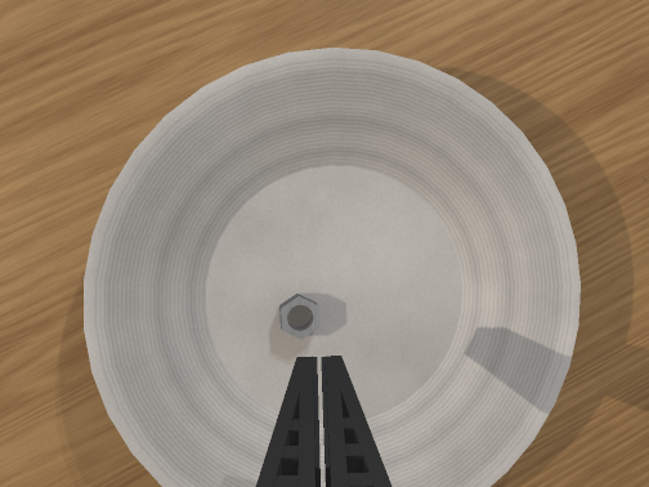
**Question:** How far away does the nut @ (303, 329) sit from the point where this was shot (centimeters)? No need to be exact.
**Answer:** Roughly 20 centimeters

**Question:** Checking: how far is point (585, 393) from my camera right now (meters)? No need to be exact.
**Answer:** Roughly 0.23 meters

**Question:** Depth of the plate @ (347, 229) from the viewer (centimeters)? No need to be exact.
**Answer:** Roughly 20 centimeters

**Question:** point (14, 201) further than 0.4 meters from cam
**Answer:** No

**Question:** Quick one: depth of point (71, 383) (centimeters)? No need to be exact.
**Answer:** Roughly 20 centimeters

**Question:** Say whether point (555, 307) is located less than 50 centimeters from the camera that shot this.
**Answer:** Yes

